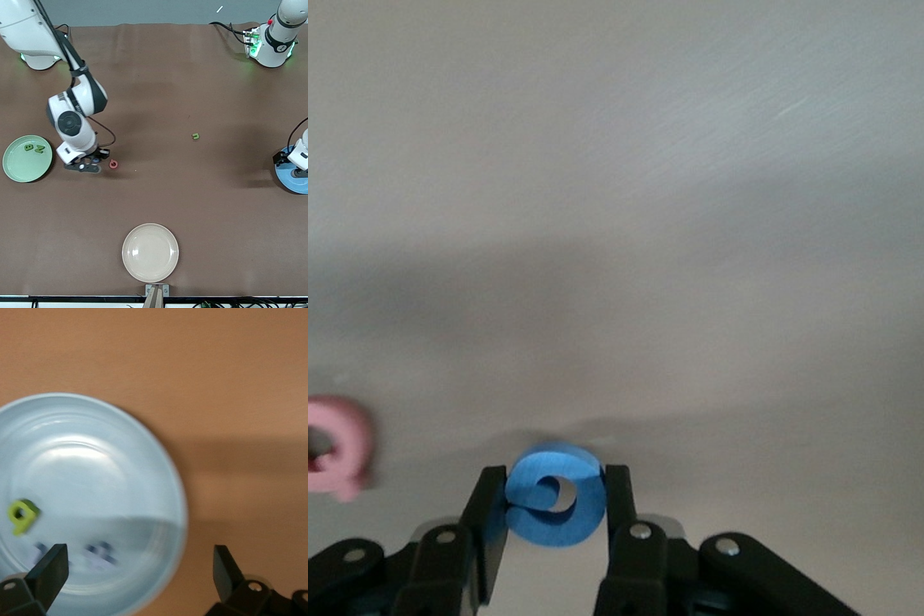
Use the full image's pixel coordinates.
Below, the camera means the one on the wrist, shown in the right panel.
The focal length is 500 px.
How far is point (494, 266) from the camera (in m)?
0.16
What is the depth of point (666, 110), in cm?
15.7
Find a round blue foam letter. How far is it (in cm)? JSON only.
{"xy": [555, 494], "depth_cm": 15.1}
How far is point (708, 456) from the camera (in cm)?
18.0
